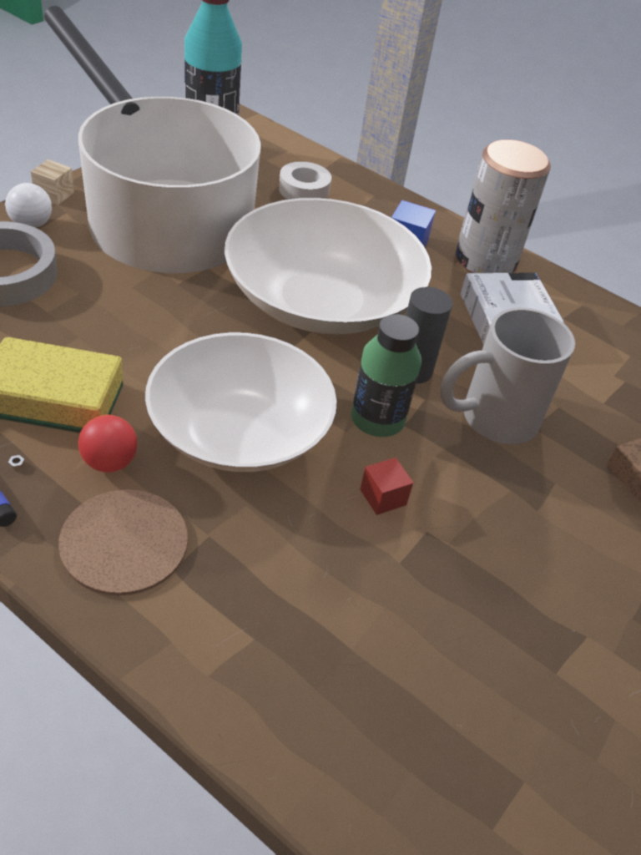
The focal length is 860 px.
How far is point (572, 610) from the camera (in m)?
0.616
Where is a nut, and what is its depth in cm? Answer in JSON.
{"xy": [14, 460], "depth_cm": 64.9}
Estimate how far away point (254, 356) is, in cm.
72.6
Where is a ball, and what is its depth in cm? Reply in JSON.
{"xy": [108, 443], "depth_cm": 62.5}
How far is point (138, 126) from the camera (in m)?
0.883
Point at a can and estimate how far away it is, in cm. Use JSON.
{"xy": [502, 207], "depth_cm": 82.3}
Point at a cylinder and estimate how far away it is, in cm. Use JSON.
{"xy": [430, 324], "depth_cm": 71.4}
